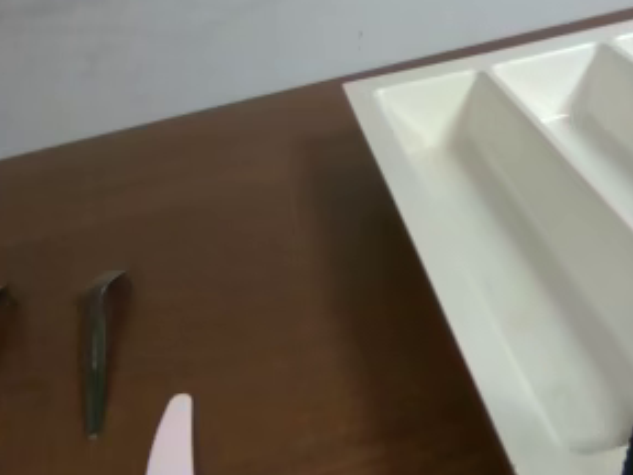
* **closer: the spot at pixel column 242, row 170 or the spot at pixel column 532, row 23:** spot at pixel column 242, row 170
* **depth reading for the spot at pixel column 34, row 379 (cm):** 36.8
* **the spot at pixel column 269, row 449 camera depth (cm):** 30.9
* **depth at the spot at pixel column 354, row 201 (cm):** 45.3
* **the spot at pixel column 581, row 414 camera depth (cm):** 29.9
* **the spot at pixel column 108, row 436 observed depth (cm):** 32.9
* **dist the spot at pixel column 242, row 170 to the spot at pixel column 532, row 23 (cm):** 30.3
* **distance between the spot at pixel column 269, row 449 and the spot at pixel column 354, row 201 (cm):** 18.9
